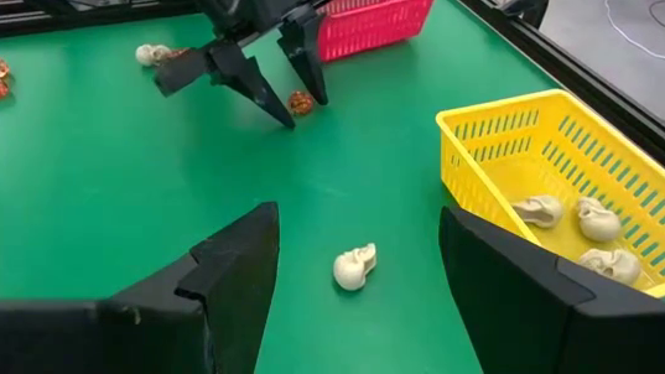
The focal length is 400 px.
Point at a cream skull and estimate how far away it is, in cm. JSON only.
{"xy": [356, 265], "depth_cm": 24.3}
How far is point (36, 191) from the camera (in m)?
0.305
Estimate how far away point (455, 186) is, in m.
0.293
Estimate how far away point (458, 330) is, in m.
0.230
